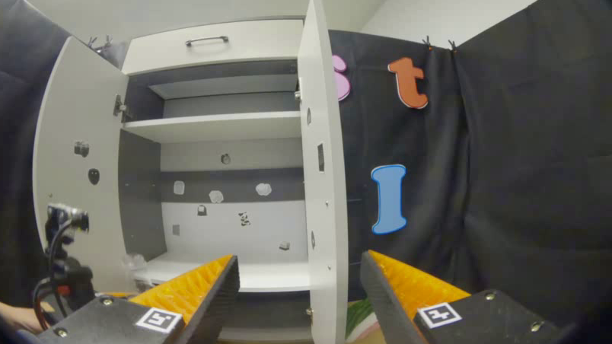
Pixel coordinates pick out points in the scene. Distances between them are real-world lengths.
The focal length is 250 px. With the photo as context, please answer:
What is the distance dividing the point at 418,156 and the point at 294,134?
580 mm

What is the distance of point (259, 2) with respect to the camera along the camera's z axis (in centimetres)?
189.1

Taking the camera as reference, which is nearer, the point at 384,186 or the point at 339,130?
the point at 339,130

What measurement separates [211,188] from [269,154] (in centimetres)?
23.9

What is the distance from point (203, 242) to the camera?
30.02 inches

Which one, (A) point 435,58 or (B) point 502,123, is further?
(A) point 435,58

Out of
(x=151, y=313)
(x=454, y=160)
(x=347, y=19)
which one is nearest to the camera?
(x=151, y=313)

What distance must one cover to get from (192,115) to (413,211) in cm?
97.9

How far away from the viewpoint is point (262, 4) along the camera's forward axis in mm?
1935

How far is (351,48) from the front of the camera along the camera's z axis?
3.197 feet

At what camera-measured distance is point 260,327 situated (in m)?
0.641

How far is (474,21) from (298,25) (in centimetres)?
125.6

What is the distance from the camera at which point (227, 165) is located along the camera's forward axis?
31.11 inches

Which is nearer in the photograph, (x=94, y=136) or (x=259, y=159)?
(x=94, y=136)

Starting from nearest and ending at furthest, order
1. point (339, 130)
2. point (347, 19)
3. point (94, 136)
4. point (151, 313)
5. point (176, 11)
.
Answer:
point (151, 313), point (339, 130), point (94, 136), point (176, 11), point (347, 19)

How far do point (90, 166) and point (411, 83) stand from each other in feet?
4.025

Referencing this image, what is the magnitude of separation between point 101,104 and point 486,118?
4.594 feet

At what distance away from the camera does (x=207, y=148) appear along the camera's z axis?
776mm

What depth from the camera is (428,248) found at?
97.4 centimetres

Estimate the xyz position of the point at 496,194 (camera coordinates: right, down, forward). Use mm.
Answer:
(839, 130, 829)

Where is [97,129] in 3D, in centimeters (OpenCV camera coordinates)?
(-46.0, -9.8, 38.5)

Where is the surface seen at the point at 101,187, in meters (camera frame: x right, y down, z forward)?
(-0.456, 0.050, 0.404)

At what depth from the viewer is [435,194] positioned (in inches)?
38.17
